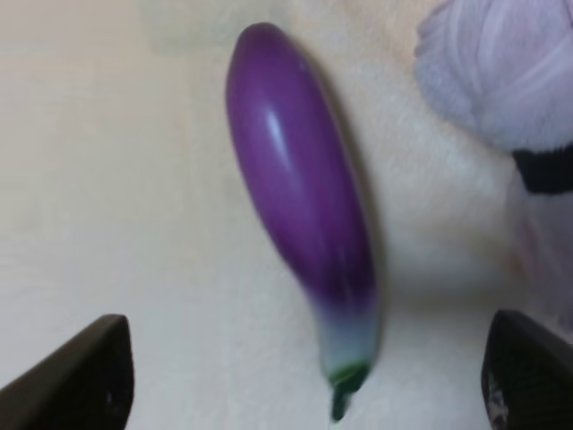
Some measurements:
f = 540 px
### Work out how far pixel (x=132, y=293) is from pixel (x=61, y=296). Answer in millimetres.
29 mm

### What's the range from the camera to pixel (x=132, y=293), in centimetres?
23.6 cm

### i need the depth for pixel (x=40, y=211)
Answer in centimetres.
22.5 cm

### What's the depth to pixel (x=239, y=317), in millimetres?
244 mm

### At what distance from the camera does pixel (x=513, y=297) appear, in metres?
0.230 m

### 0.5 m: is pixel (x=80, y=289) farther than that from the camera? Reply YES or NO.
NO

